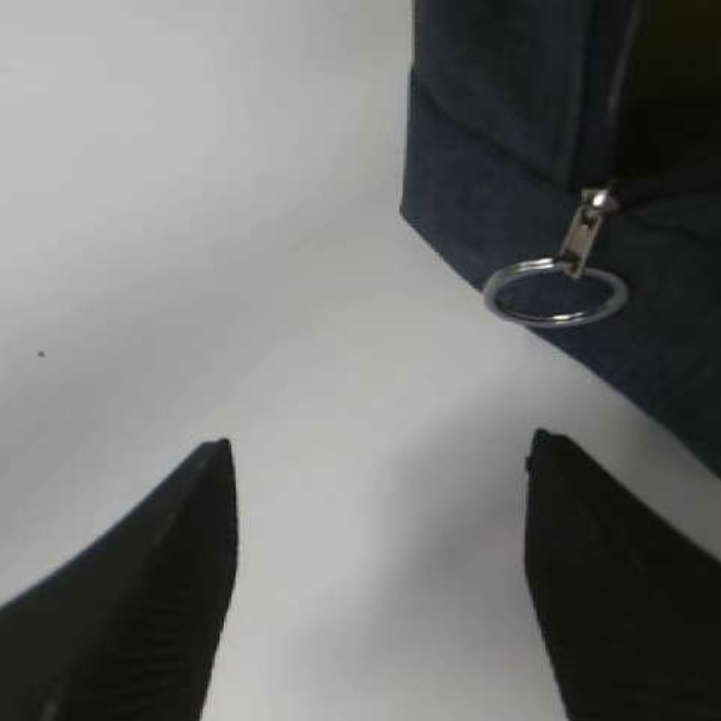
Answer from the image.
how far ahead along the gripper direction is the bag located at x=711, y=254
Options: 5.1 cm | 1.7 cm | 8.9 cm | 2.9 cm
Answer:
2.9 cm
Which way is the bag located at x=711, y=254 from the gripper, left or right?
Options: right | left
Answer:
right
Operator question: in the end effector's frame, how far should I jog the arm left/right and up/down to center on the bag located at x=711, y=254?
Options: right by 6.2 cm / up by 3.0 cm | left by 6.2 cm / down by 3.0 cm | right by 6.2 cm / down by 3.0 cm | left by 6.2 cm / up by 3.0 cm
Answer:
right by 6.2 cm / up by 3.0 cm
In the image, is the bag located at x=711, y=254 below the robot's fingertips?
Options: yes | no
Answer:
no
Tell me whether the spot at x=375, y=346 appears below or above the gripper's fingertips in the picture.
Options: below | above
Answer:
above
